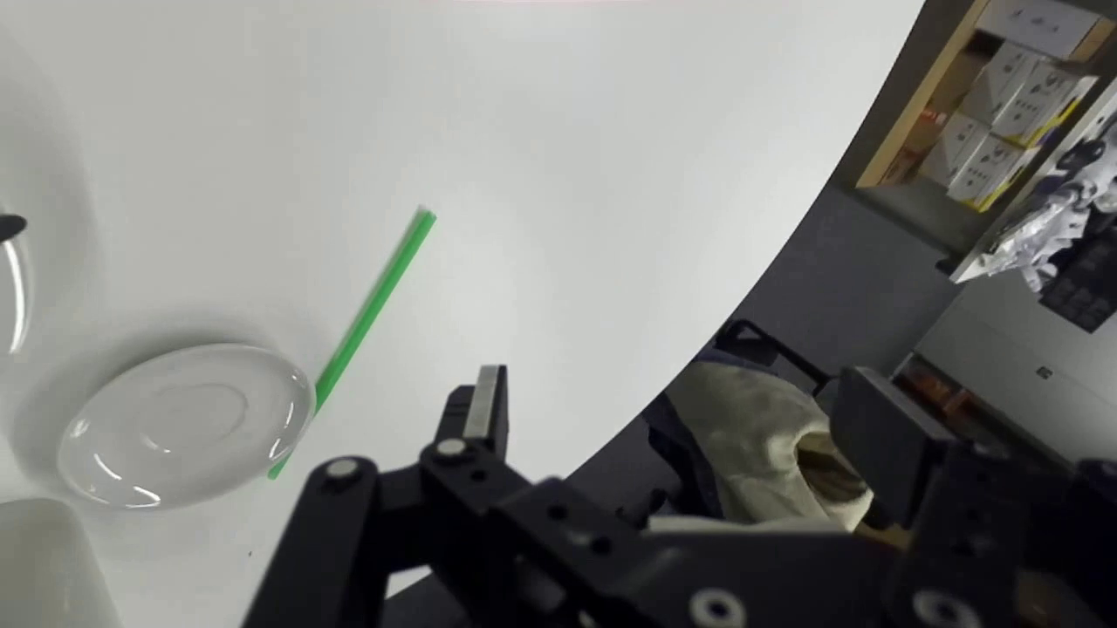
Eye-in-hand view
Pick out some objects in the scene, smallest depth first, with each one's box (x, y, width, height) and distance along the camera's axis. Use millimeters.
1. white saucer: [58, 344, 257, 165], 391 mm
2. green straw: [268, 207, 168, 273], 407 mm
3. beige bag: [666, 363, 206, 167], 1410 mm
4. white cardboard box: [991, 62, 105, 85], 1452 mm
5. white cardboard box: [961, 42, 85, 84], 1496 mm
6. white cardboard box: [947, 134, 91, 78], 1573 mm
7. white cardboard box: [920, 112, 69, 76], 1620 mm

